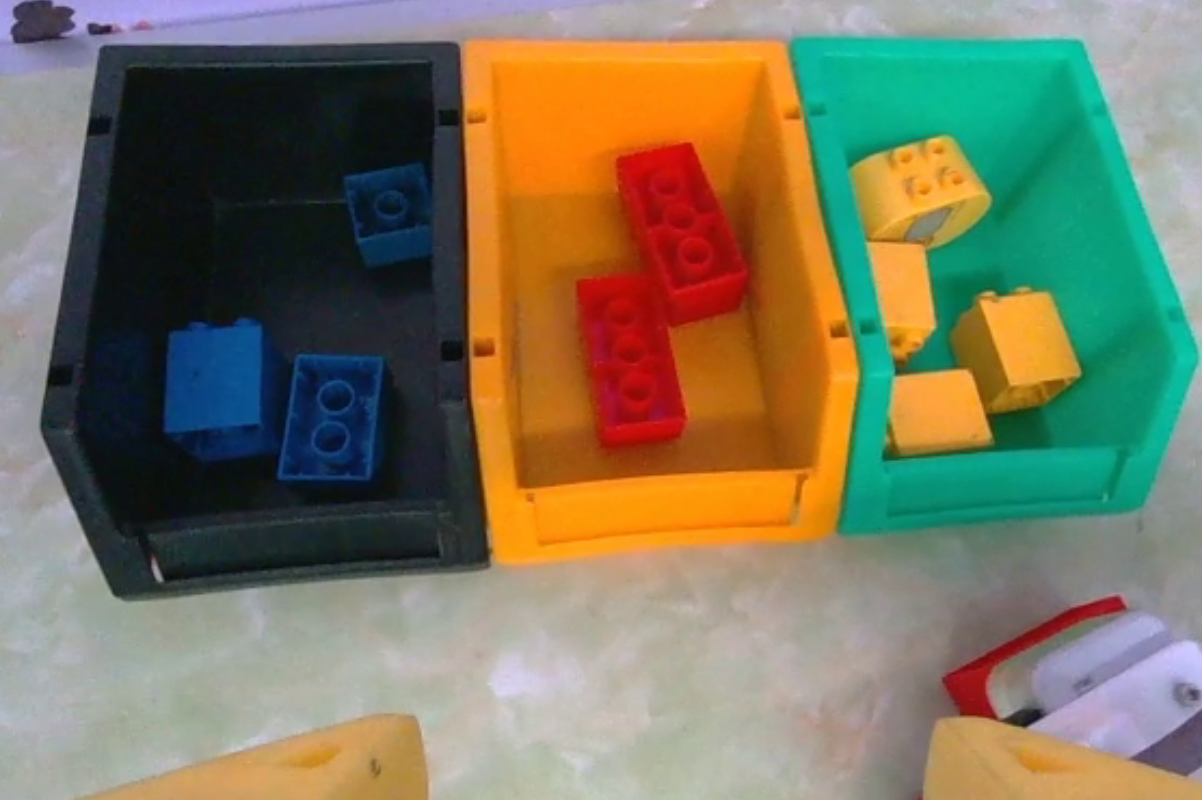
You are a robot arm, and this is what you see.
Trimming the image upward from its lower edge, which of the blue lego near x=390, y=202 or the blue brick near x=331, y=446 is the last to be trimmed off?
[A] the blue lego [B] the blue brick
[A] the blue lego
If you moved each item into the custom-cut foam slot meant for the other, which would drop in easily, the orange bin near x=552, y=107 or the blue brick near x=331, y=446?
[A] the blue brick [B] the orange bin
[A] the blue brick
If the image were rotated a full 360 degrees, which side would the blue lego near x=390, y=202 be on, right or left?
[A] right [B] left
[B] left
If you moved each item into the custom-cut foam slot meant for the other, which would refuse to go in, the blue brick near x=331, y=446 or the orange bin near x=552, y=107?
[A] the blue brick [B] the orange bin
[B] the orange bin
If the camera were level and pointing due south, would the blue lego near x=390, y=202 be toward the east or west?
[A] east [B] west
[A] east
